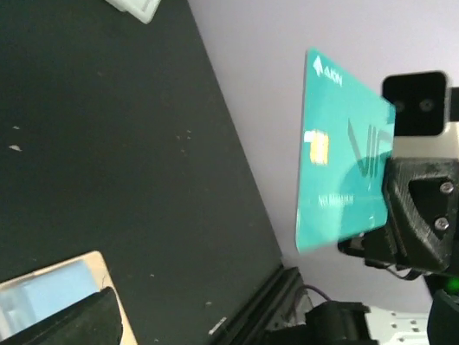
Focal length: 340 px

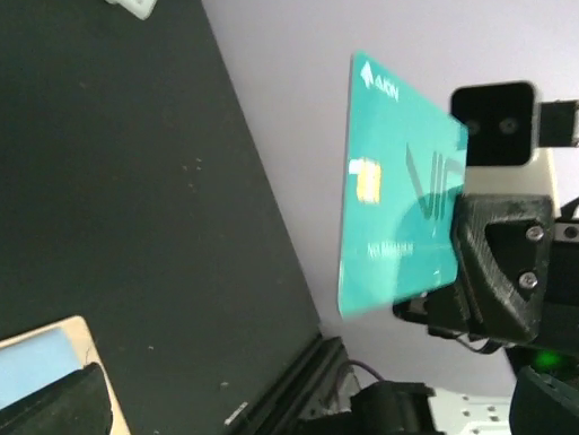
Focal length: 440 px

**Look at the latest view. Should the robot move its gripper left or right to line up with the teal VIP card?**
right

